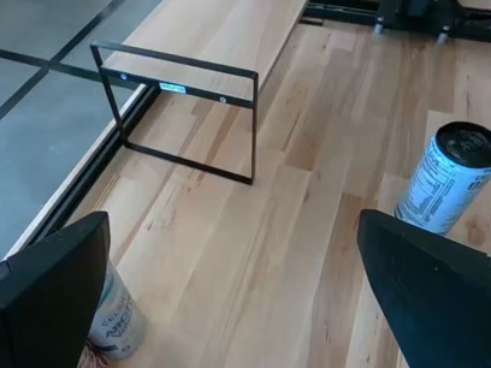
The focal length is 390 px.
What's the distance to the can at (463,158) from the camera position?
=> Around 32.7 centimeters.
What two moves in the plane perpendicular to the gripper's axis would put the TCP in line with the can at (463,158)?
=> 21.2 centimeters right, then 5.2 centimeters down.
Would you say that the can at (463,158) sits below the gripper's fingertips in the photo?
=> No.
